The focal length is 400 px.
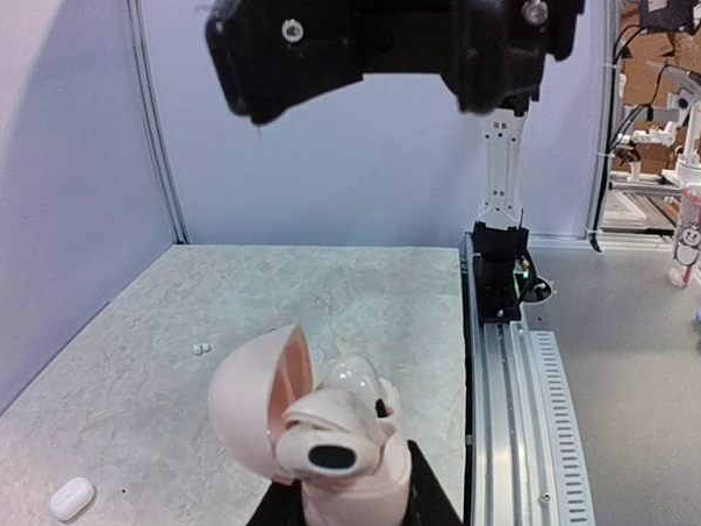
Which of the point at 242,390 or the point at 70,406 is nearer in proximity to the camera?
the point at 242,390

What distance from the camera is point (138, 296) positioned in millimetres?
747

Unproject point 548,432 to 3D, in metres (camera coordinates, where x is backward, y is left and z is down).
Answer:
(-0.398, -0.232, 0.200)

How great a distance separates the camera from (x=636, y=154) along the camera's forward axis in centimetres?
99.3

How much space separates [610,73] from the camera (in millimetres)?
593

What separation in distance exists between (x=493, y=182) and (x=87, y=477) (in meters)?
0.663

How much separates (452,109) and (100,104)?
746 mm

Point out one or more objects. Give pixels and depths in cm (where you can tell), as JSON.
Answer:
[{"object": "open charging case", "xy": [347, 493], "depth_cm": 5.6}, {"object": "earbud", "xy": [353, 384]}]

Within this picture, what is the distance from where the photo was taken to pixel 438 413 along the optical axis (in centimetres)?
45.2

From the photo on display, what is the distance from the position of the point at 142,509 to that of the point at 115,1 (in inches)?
38.83

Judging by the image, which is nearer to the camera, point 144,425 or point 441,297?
point 144,425

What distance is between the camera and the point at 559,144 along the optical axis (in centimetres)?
70.6

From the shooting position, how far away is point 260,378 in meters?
0.067

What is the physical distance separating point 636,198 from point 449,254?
703 mm

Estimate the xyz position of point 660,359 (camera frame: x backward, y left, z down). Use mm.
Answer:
(-454, -462, 146)

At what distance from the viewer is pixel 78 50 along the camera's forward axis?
60.0 cm

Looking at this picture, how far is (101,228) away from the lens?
2.415 feet
